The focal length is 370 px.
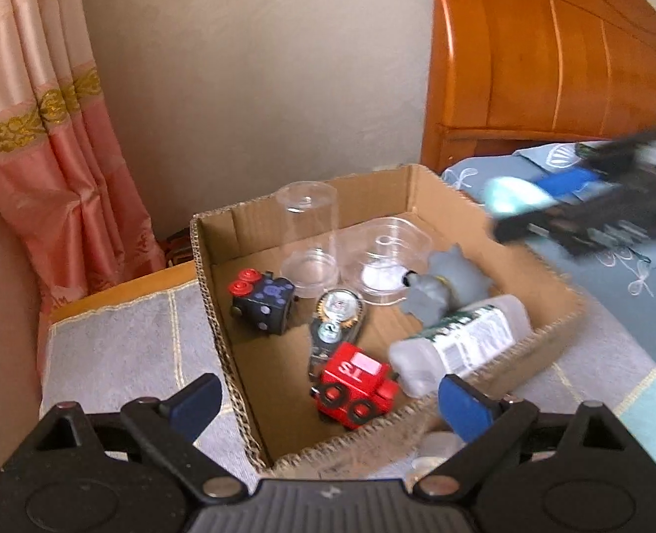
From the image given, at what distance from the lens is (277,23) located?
0.679m

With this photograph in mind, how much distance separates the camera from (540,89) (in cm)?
74.2

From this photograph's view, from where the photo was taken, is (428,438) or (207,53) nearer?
(428,438)

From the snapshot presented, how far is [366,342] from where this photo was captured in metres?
0.285

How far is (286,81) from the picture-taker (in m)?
0.772

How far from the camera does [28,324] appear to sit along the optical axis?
1.612 feet

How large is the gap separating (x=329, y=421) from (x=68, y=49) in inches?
24.79

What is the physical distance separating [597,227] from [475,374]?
4.13 inches

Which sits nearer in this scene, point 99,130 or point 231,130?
point 99,130

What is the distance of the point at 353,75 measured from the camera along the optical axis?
808 millimetres

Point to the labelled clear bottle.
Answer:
(464, 340)

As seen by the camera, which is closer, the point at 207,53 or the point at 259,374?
the point at 259,374

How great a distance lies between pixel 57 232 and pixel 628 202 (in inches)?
26.90

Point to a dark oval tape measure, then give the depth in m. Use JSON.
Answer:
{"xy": [337, 318], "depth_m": 0.285}

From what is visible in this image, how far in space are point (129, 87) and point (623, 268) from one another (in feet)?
3.485

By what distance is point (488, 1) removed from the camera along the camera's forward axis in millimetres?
618

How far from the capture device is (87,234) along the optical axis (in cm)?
50.4

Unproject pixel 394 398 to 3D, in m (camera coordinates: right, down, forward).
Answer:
(0.045, 0.088, 0.235)

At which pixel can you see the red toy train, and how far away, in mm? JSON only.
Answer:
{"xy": [355, 387], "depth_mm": 224}

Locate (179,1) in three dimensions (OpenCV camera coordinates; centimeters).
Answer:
(-30.6, -55.8, 57.7)

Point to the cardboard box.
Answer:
(209, 276)
